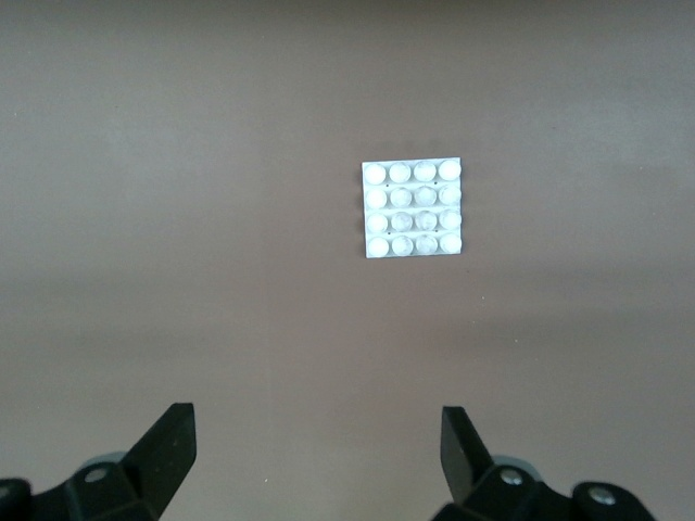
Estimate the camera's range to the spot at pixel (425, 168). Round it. 54 cm.
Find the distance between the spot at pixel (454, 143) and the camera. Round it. 55 cm.
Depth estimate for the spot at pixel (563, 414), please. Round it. 61 cm.
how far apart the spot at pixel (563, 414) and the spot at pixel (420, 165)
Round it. 42 cm.
